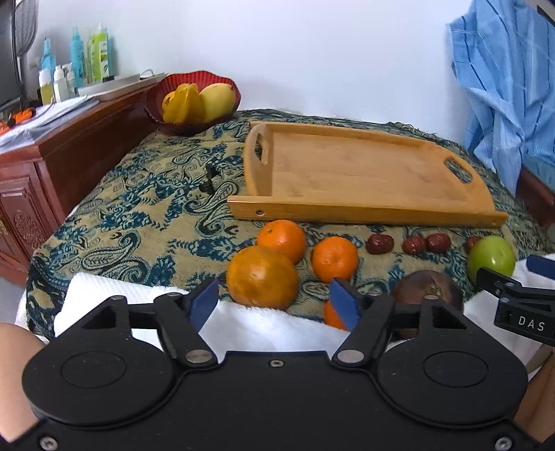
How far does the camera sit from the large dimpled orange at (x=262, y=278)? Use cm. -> 16.7 cm
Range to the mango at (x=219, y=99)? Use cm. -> 46.6 cm
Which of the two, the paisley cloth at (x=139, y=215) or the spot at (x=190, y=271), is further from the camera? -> The paisley cloth at (x=139, y=215)
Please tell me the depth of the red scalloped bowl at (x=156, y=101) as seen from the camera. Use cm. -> 48.7 cm
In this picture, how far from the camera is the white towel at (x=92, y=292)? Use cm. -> 16.1 cm
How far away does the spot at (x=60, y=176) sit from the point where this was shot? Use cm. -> 29.8 cm
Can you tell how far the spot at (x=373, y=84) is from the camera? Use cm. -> 65.8 cm
